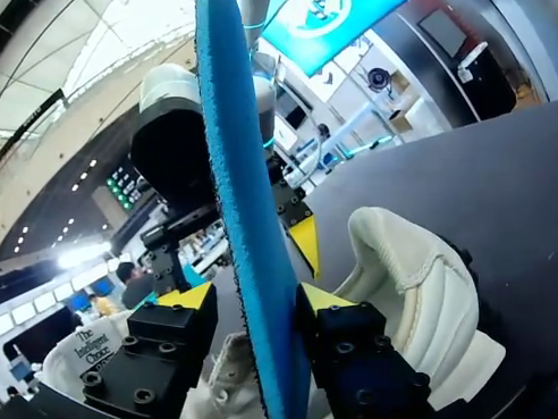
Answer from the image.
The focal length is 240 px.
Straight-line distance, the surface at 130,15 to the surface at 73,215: 18.2 feet.
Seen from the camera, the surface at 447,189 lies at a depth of 0.8 feet.
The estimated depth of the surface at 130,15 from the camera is 10.2 feet.
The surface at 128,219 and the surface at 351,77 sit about 20.9 feet from each other.
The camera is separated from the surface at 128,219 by 18.4 feet.
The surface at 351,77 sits 4.1 feet from the camera.
